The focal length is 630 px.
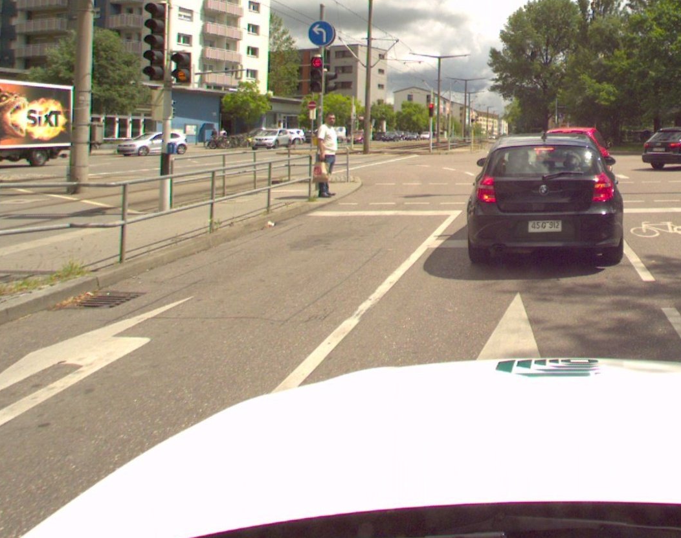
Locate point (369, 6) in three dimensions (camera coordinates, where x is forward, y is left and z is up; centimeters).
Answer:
(3727, -146, 1545)

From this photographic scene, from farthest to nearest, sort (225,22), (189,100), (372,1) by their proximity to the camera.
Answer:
(225,22) > (189,100) > (372,1)

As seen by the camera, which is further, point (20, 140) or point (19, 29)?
point (19, 29)

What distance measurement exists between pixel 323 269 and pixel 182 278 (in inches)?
53.5

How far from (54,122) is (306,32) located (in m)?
17.0

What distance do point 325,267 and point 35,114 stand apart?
77.7 ft

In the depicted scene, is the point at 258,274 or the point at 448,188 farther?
the point at 448,188

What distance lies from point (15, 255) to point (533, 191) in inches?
250

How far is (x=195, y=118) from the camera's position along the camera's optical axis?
7141cm

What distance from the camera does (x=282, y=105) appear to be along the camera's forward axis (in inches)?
3200

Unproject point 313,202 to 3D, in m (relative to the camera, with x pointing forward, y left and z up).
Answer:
(12.35, 0.43, 1.21)

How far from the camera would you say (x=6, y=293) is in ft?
22.5

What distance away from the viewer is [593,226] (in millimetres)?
5924

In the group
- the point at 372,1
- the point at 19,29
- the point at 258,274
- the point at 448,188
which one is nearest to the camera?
the point at 258,274

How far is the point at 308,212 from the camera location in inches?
476

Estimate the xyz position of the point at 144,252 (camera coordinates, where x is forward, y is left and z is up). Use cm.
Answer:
(894, 225, 29)

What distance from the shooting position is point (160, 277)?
7.41 m

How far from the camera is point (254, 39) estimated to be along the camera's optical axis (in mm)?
79780

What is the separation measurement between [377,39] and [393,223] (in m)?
30.3

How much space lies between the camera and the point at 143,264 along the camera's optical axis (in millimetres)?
7765

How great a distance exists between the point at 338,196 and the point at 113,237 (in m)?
4.76

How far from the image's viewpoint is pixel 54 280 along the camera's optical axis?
284 inches
